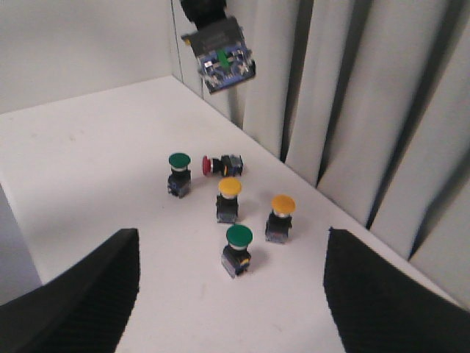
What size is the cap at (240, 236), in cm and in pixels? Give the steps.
True size ~ 3.7 cm
Endpoints: (226, 236), (252, 236)
Size in the image = 252 - 226 = 26 px
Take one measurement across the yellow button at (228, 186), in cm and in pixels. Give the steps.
True size ~ 3.6 cm
Endpoints: (219, 186), (241, 186)
Size in the image = 241 - 219 = 22 px
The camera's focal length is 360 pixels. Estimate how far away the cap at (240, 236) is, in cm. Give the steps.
Distance from the camera = focal length * true size / size in the image = 360 * 3.7 / 26 = 51.2 cm
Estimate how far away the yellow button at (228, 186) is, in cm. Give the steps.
Distance from the camera = focal length * true size / size in the image = 360 * 3.6 / 22 = 58.9 cm
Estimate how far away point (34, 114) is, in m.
0.817
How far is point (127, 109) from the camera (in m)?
0.866
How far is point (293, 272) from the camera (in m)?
0.566
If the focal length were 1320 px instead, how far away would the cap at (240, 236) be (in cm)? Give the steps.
Distance from the camera = focal length * true size / size in the image = 1320 * 3.7 / 26 = 187.8 cm
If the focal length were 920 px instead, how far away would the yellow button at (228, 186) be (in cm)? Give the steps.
Distance from the camera = focal length * true size / size in the image = 920 * 3.6 / 22 = 150.5 cm
